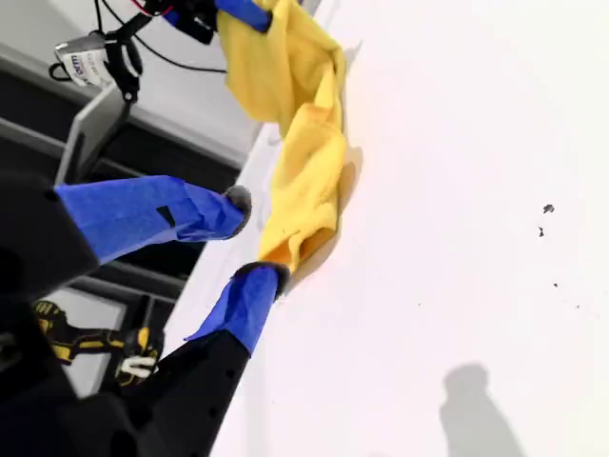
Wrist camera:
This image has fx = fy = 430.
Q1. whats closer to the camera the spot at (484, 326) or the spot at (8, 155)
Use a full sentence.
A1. Of the spot at (484, 326) and the spot at (8, 155), the shallower in depth is the spot at (484, 326).

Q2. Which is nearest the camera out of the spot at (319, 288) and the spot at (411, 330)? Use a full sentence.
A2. For the spot at (319, 288) versus the spot at (411, 330), closer to the camera is the spot at (411, 330).

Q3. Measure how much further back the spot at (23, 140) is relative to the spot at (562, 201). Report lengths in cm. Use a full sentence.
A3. The spot at (23, 140) is more remote from the camera than the spot at (562, 201) by 134.3 cm.

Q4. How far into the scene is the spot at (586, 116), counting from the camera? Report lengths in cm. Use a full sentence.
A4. From the viewpoint of this photo, the spot at (586, 116) is 15.7 cm away.

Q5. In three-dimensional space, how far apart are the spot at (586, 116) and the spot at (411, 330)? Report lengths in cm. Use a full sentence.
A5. As the crow flies, the spot at (586, 116) to the spot at (411, 330) is 11.3 cm.

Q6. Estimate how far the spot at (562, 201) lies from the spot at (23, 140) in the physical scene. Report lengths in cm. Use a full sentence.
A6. The actual distance between the spot at (23, 140) and the spot at (562, 201) is close to 174.8 cm.

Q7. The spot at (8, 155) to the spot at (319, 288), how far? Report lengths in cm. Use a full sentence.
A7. In the real scene, the spot at (8, 155) and the spot at (319, 288) are separated by 158.4 cm, point to point.

